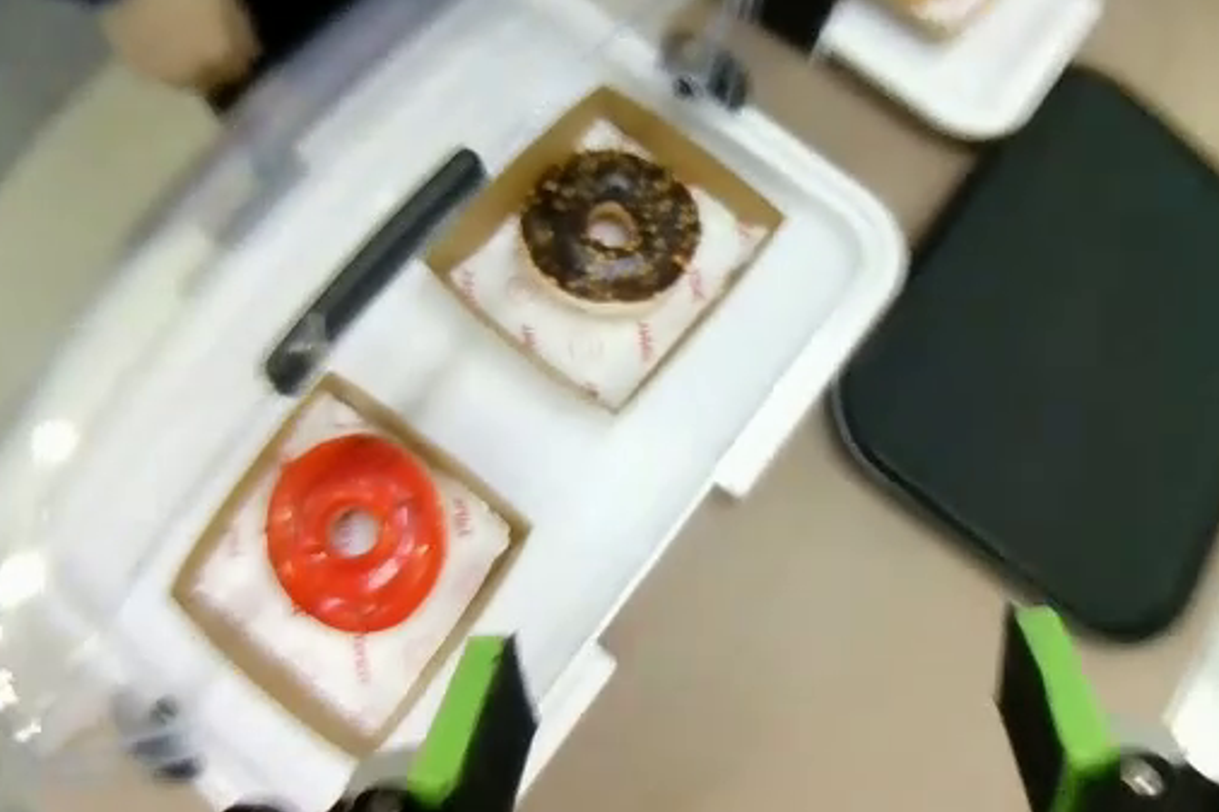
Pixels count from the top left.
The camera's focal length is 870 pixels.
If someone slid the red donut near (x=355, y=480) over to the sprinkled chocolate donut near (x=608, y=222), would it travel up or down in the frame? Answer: up
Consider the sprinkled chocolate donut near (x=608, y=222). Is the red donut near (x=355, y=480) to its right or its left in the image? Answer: left
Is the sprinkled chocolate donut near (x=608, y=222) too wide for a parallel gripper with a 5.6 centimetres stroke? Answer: yep
